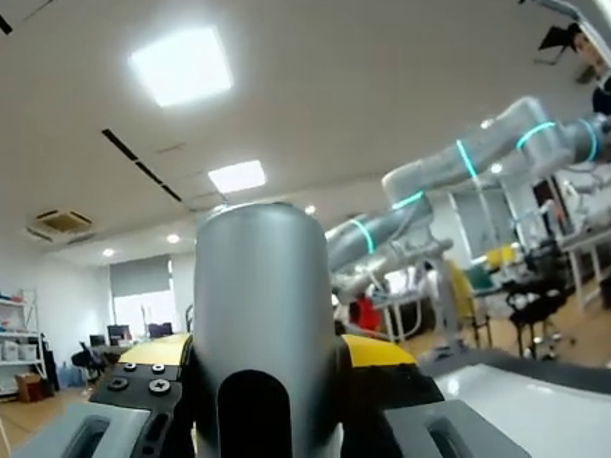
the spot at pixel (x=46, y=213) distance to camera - 9.0 feet
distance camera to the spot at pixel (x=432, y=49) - 6.6 feet
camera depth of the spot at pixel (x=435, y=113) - 9.9 feet
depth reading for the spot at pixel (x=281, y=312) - 0.3 feet
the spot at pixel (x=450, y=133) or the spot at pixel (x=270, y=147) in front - The spot at pixel (x=270, y=147)
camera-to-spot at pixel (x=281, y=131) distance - 9.1 feet
